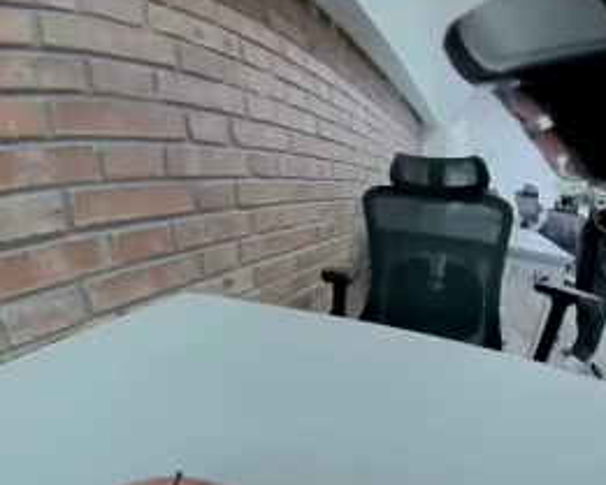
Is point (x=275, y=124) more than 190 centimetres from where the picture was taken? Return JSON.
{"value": false}

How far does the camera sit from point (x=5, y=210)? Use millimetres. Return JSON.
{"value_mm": 302}

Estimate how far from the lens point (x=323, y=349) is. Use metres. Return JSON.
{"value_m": 0.36}

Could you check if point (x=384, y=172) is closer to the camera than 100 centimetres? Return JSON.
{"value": false}

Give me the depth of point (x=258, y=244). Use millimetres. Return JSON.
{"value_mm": 780}

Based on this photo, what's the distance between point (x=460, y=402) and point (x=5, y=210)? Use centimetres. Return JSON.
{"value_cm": 48}

